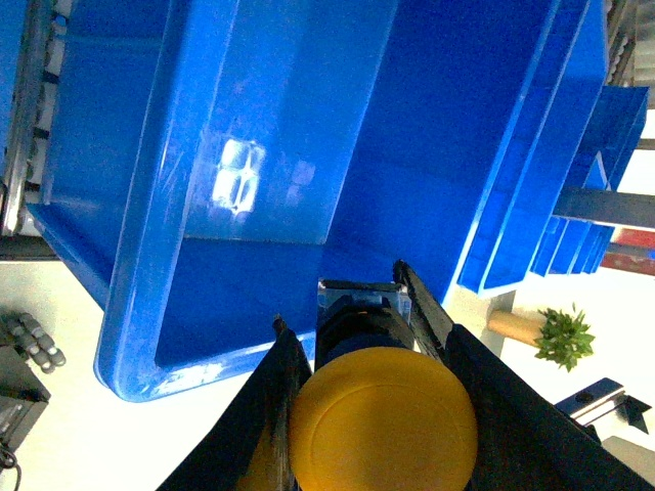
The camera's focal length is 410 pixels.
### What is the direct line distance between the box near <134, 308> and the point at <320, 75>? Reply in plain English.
Estimated: 343 millimetres.

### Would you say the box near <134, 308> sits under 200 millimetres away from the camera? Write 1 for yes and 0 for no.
1

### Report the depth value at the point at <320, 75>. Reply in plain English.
It's about 418 millimetres away.

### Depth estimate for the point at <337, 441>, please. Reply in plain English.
Looks like 72 millimetres.

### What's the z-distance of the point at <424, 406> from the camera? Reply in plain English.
Close to 72 millimetres.

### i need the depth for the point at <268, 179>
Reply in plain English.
Approximately 413 millimetres.

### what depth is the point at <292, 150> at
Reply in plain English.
It's 422 millimetres away.

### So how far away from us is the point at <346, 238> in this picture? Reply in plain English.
Roughly 487 millimetres from the viewpoint.

